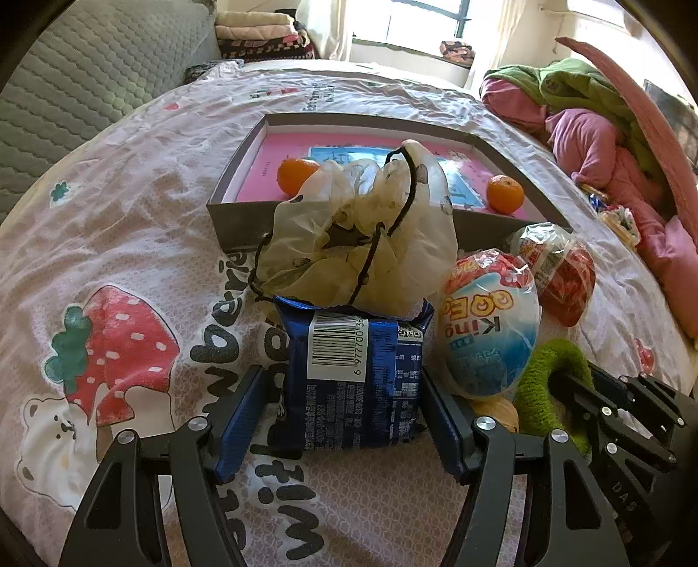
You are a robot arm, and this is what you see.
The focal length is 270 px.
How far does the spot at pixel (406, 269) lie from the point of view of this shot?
approx. 111 millimeters
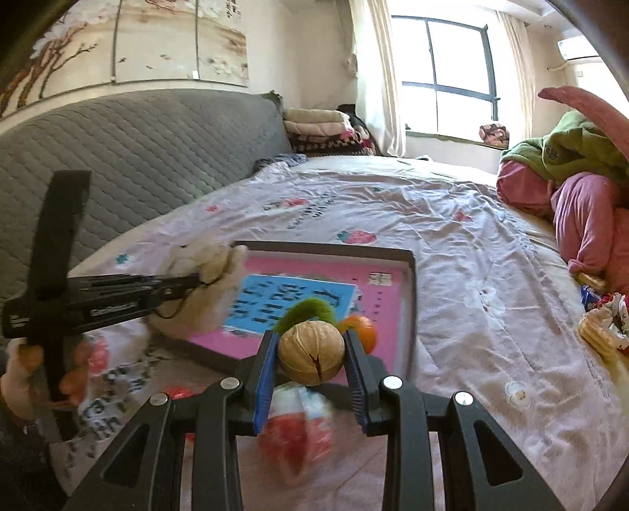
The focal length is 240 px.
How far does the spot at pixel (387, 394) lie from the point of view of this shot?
approx. 73 millimeters
